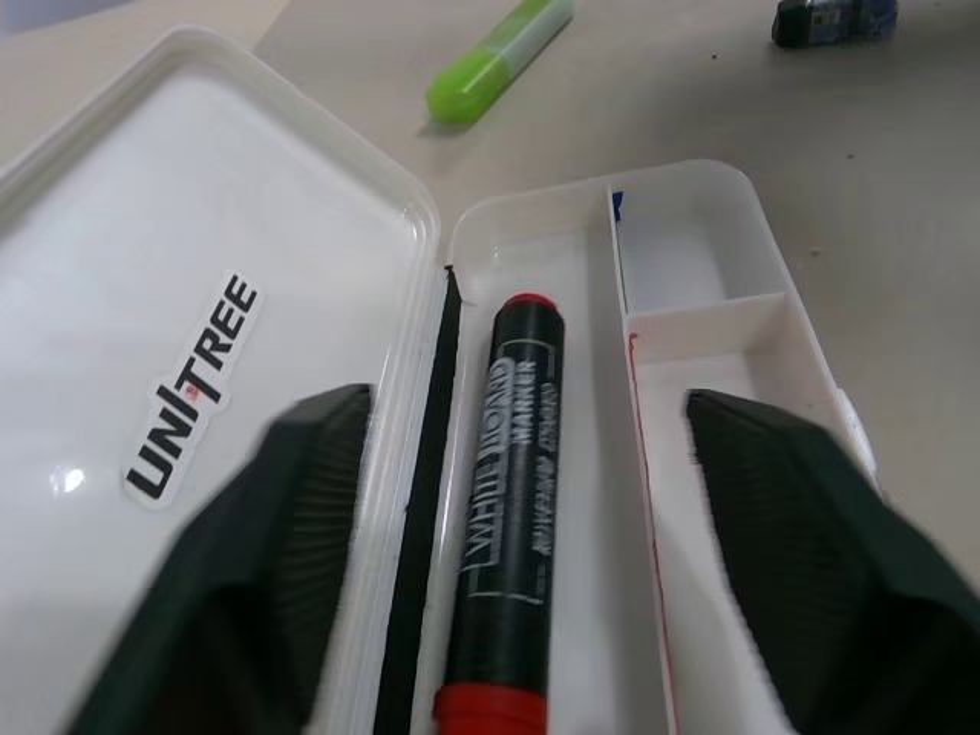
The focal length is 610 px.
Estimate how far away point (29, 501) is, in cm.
8.6
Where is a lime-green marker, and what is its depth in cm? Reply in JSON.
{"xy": [467, 88], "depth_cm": 25.4}
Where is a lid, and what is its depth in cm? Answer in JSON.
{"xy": [212, 248], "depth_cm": 13.1}
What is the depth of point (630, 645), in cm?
10.7
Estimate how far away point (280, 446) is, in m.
0.076
